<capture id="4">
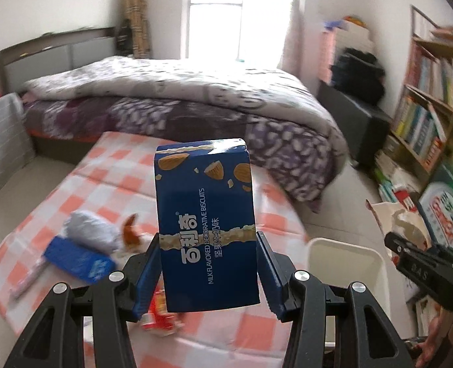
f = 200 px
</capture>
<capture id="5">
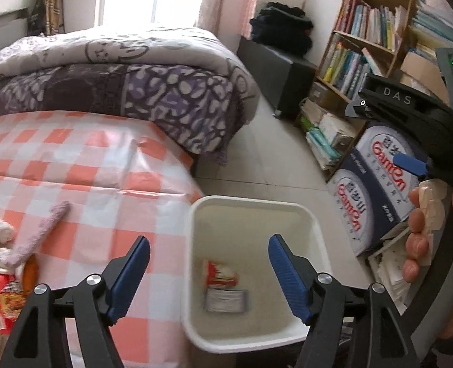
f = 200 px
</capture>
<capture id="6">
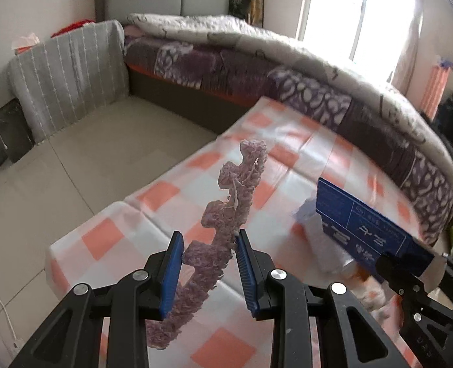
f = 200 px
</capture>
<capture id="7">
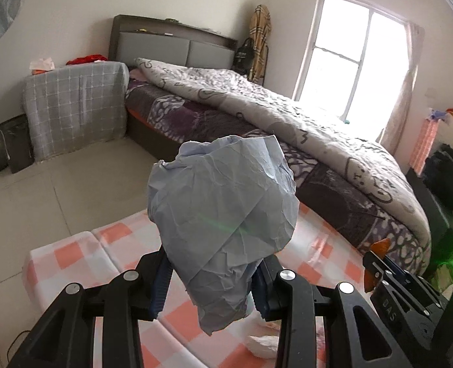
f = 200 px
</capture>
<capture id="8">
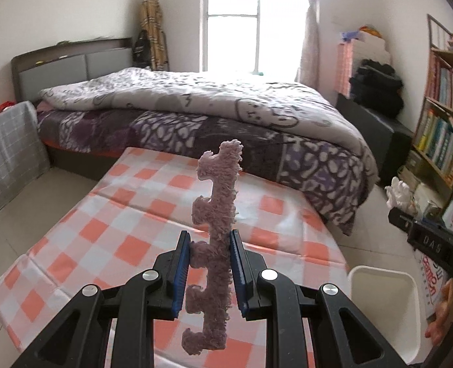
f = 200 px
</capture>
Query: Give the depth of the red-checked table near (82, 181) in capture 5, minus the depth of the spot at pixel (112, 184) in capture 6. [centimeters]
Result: -37.1 centimetres
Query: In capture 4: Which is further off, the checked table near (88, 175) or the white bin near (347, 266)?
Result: the checked table
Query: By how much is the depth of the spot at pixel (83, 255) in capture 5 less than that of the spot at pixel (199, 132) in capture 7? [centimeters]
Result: 58.9 centimetres
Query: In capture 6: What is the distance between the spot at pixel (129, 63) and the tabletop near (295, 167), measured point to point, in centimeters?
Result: approximately 104.2 centimetres
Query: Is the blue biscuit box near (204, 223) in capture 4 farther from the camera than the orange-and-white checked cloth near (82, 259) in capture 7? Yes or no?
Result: no
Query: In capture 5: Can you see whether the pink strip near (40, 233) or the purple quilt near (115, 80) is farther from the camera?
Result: the purple quilt
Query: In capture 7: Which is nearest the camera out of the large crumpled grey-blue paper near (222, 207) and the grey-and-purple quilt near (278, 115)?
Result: the large crumpled grey-blue paper
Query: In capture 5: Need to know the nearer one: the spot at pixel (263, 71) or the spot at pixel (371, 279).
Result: the spot at pixel (371, 279)
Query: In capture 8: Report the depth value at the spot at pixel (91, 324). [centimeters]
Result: approximately 4.2 centimetres
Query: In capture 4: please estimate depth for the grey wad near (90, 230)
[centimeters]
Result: approximately 27.0 centimetres
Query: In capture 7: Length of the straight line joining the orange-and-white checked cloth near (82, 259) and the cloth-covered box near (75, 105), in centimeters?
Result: approximately 99.9 centimetres
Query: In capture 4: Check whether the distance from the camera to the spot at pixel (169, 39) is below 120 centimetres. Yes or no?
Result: no
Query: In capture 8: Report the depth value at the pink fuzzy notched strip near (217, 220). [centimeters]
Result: approximately 11.8 centimetres
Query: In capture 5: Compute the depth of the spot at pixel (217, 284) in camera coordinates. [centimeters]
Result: approximately 42.1 centimetres
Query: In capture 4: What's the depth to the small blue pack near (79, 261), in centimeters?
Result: approximately 24.6 centimetres
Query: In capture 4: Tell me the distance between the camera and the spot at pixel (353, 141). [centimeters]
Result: approximately 114.9 centimetres
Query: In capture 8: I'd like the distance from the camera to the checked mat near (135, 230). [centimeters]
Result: approximately 36.9 centimetres
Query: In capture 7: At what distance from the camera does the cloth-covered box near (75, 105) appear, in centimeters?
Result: approximately 83.7 centimetres
